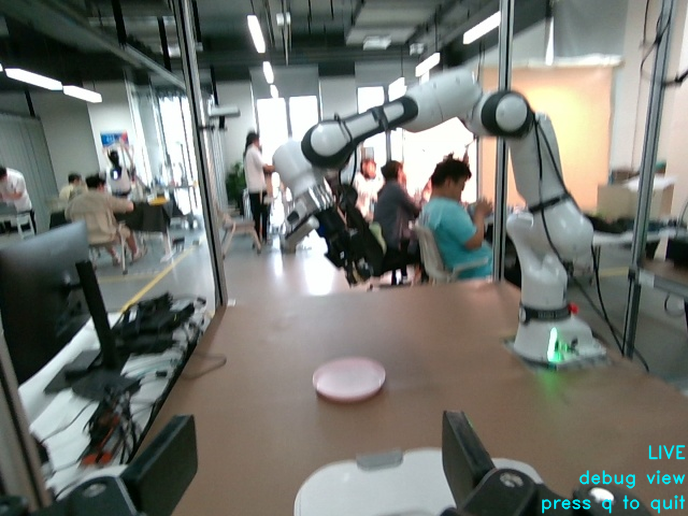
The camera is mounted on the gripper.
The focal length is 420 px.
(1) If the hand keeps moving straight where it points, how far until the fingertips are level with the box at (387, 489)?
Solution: 33.4 centimetres
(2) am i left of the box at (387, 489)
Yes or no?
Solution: yes
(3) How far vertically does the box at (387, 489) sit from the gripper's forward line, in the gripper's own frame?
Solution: down 25.3 centimetres
